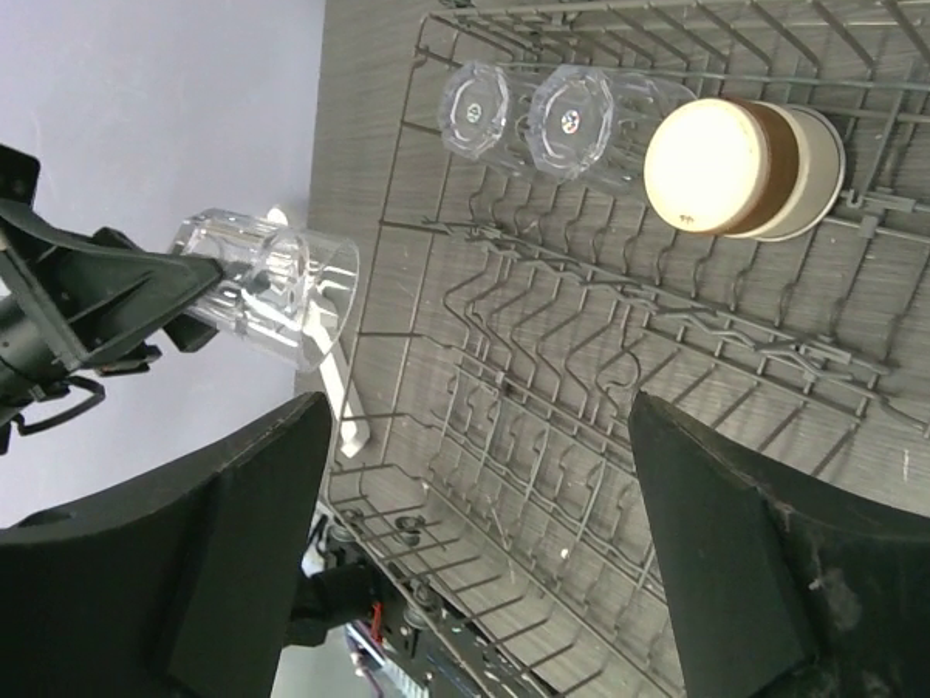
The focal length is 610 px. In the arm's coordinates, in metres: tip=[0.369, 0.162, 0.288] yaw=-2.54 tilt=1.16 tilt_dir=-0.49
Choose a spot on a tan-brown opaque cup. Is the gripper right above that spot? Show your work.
Tan-brown opaque cup: at (737, 167)
Spot straight below the gripper: (844, 389)
Gap right in the image ≈ -0.012 m
Gap up in the image ≈ 0.105 m
Image right, in the arm's axes = (cos(yaw), sin(yaw)) = (cos(-2.54), sin(-2.54)) = (-0.824, -0.566)
Image up, in the arm's axes = (-sin(yaw), cos(yaw)) = (0.566, -0.824)
Move = gap right × image right + gap up × image up = -0.012 × (-0.824, -0.566) + 0.105 × (0.566, -0.824) = (0.069, -0.080) m
Goal = tip + move = (0.369, 0.162) + (0.069, -0.080) = (0.438, 0.082) m
Length of the move = √(0.069² + (-0.080)²) = 0.106 m
Lined up (within 0.02 m)? 0.106 ≥ 0.02, so no
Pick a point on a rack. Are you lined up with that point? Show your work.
Rack: at (528, 304)
Spot straight below the gripper: (844, 389)
Gap right in the image ≈ -0.241 m
Gap up in the image ≈ 0.070 m
Image right, in the arm's axes = (cos(yaw), sin(yaw)) = (cos(-2.54), sin(-2.54)) = (-0.824, -0.566)
Image up, in the arm's axes = (-sin(yaw), cos(yaw)) = (0.566, -0.824)
Move = gap right × image right + gap up × image up = -0.241 × (-0.824, -0.566) + 0.070 × (0.566, -0.824) = (0.238, 0.079) m
Goal = tip + move = (0.369, 0.162) + (0.238, 0.079) = (0.607, 0.241) m
Length of the move = √(0.238² + 0.079²) = 0.251 m
Lined up (within 0.02 m)? 0.251 ≥ 0.02, so no
